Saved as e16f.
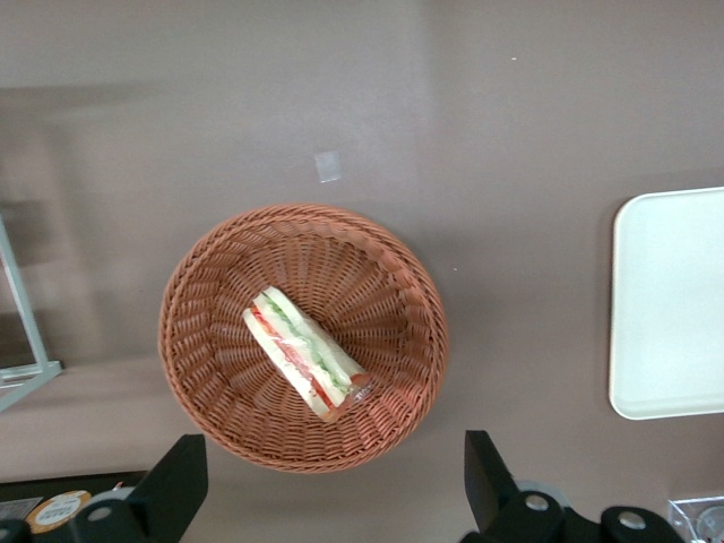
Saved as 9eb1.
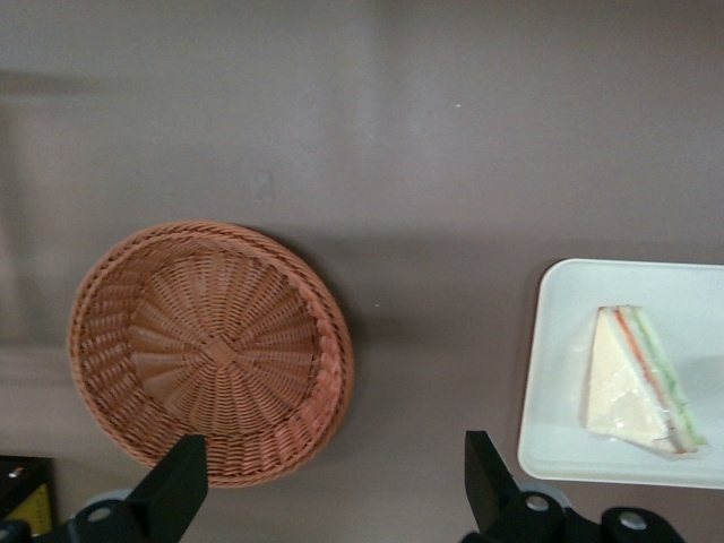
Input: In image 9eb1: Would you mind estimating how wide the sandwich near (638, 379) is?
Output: 99 mm
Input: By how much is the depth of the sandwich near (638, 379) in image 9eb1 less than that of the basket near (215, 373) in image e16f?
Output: 75 mm
